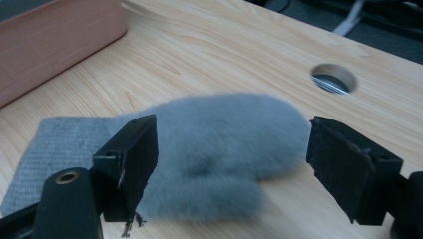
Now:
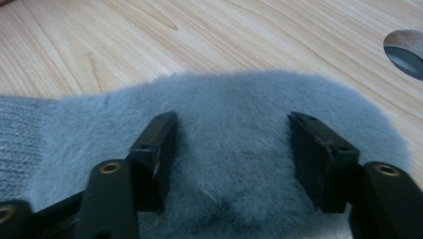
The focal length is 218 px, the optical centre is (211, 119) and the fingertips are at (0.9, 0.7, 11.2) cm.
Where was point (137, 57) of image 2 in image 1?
[156, 92]
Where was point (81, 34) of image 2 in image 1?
[120, 81]
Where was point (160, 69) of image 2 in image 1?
[170, 98]
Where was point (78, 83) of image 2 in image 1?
[121, 110]
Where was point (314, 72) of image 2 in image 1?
[267, 93]
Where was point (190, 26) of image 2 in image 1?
[187, 71]
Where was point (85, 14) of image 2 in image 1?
[121, 69]
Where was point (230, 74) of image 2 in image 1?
[211, 95]
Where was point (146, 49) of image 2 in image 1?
[161, 87]
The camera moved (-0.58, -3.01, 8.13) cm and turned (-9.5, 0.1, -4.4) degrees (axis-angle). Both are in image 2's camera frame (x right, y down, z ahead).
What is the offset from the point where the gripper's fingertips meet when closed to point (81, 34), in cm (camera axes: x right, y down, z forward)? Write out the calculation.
Match in image 1: (120, 81)
Lens distortion: small
Corrected for the turn = (120, 81) rotated by (9.5, -0.1, 4.4) degrees = (120, 35)
Shift in x = 120 - 81 = 39 px
Pixels from centre = 120 - 211 = -91 px
Depth = (focal length * move right - pixels from centre * move ahead) / shift = (218 * (-0.58) - (-91) * 8.13) / 39 = (-126.44 - (-739.83)) / 39 = 613.39 / 39 = 15.7 cm
Right of the camera: about -9.5 cm
Down from the camera: about -6.2 cm
From the fingertips = (right, down, depth) - fingertips = (-9.5, -6.2, 15.7) - (0.9, 0.7, 11.2) = (-10.4, -6.9, 4.5) cm
Between the fingers? no
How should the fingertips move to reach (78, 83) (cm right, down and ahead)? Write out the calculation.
Match in image 1: (121, 110)
Lens distortion: small
Corrected for the turn = (121, 110) rotated by (9.5, -0.1, 4.4) degrees = (121, 66)
Shift in x = 121 - 78 = 43 px
Pixels from centre = 121 - 211 = -90 px
Depth = (focal length * move right - pixels from centre * move ahead) / shift = (218 * (-0.58) - (-90) * 8.13) / 43 = (-126.44 - (-731.7)) / 43 = 605.26 / 43 = 14.1 cm
Right of the camera = (x - centre x) * depth / focal length = (78 - 211) * 14.1 / 218 = -8.6 cm
Down from the camera = (y - centre y) * depth / focal length = (83 - 119) * 14.1 / 218 = -2.3 cm
From the fingertips = (right, down, depth) - fingertips = (-8.6, -2.3, 14.1) - (0.9, 0.7, 11.2) = (-9.5, -3.0, 2.9) cm
Between the fingers? no
